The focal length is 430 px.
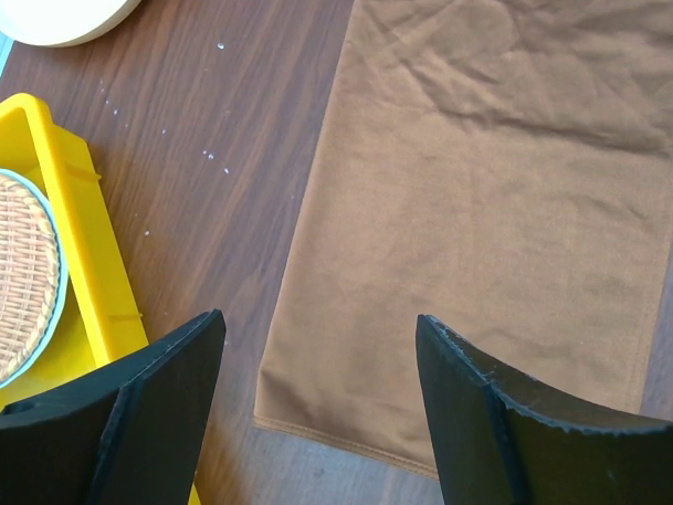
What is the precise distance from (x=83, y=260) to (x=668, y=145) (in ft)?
1.289

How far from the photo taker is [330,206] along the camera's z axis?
319mm

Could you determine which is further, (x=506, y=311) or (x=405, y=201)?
(x=405, y=201)

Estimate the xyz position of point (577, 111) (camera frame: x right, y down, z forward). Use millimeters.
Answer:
(162, -95, 284)

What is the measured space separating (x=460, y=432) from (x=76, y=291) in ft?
0.927

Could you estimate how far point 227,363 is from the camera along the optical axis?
327mm

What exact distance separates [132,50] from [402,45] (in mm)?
240

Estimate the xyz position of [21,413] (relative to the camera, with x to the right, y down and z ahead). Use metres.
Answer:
(-0.048, 0.025, 0.066)

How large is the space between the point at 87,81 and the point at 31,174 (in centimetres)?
9.7

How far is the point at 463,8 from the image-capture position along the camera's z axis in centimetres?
31.1

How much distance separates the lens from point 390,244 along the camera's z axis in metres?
0.305

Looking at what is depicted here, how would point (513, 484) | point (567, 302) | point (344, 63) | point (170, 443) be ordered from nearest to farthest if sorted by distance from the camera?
point (513, 484) < point (170, 443) < point (567, 302) < point (344, 63)

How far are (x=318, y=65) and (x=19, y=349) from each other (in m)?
0.312

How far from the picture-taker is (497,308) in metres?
0.284

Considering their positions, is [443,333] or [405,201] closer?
[443,333]

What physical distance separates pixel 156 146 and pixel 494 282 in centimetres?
29.0

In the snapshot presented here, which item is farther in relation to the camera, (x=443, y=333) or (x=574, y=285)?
(x=574, y=285)

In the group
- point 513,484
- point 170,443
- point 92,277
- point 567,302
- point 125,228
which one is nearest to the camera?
point 513,484

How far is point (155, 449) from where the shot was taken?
3.70 inches

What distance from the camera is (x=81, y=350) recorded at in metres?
0.356

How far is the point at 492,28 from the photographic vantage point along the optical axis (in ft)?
0.997

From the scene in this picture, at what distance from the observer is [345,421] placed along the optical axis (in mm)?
300

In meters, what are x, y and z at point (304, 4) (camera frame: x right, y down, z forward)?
(-0.026, -0.199, 0.343)
